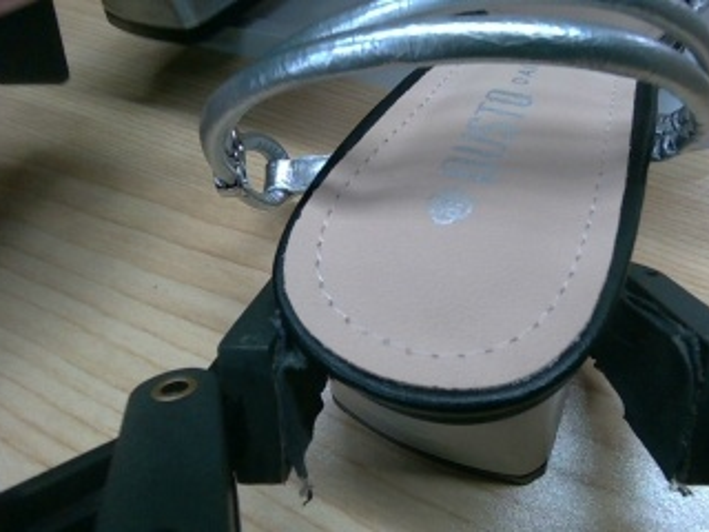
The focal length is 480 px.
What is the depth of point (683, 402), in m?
0.064
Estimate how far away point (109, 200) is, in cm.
15.7
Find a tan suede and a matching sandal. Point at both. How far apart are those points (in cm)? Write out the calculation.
Tan suede: at (450, 304), depth ~ 5.9 cm
Matching sandal: at (453, 256), depth ~ 6.4 cm
Difference in the image plane ~ 0.6 cm
Depth difference = 6.4 - 5.9 = 0.5 cm
Total distance = sqrt(difference in the image plane**2 + depth difference**2) = sqrt(0.6**2 + 0.5**2) = 0.8 cm
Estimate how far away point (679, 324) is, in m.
0.067
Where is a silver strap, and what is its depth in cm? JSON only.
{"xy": [342, 47], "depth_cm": 5.4}
